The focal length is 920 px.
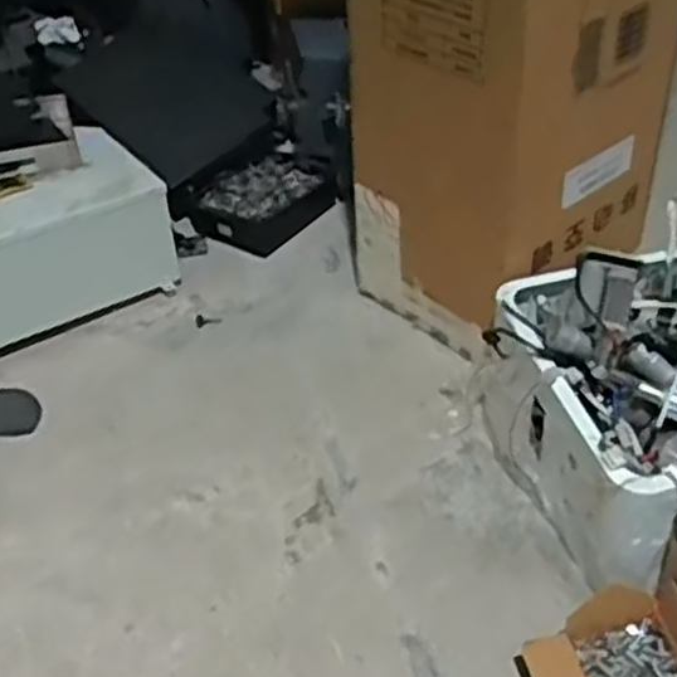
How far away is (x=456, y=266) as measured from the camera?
50.56 inches

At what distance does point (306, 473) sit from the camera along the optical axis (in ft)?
4.097

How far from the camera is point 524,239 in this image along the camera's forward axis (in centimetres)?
120.9

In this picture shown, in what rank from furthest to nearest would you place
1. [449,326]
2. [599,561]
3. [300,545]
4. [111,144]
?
[111,144] → [449,326] → [300,545] → [599,561]

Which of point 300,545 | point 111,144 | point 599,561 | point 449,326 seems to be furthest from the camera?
point 111,144

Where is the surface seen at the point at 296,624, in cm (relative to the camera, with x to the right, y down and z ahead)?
(-4.7, 32.9, 108.5)

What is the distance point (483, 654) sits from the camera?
102.8 cm

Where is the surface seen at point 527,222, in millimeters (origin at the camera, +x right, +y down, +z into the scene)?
(251, -154, 1200)

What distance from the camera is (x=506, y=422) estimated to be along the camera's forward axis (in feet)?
3.976

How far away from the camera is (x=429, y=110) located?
1.171m

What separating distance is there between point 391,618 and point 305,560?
0.134 meters

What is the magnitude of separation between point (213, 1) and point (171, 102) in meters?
0.423

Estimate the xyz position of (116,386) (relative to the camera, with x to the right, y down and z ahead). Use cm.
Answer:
(-32.7, 7.1, 140.7)

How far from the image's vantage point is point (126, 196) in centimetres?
142.6

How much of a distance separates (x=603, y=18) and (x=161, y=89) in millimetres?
880

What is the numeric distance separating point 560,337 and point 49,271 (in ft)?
2.539

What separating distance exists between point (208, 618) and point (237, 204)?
0.753m

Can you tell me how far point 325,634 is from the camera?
1071 mm

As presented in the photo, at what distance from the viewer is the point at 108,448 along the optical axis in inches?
51.92

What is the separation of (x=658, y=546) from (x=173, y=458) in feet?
2.148

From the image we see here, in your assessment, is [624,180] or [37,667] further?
[624,180]

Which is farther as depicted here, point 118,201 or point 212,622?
point 118,201

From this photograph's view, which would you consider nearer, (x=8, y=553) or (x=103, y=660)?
(x=103, y=660)
